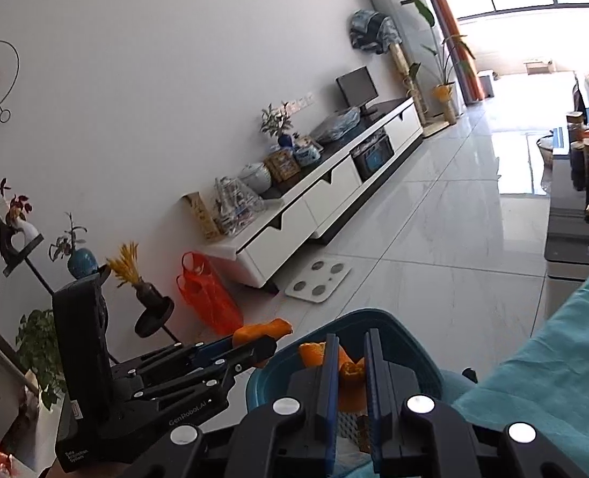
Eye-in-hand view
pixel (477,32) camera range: 3.50 m
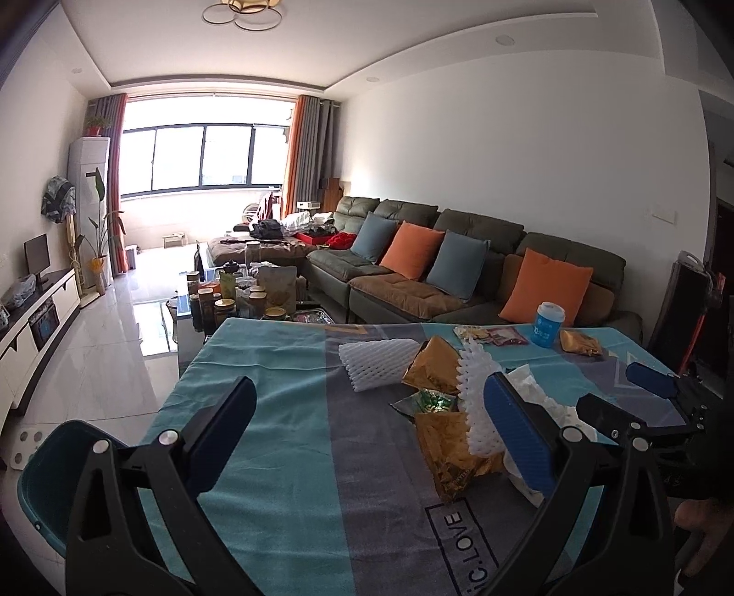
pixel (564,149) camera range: 1.34 m
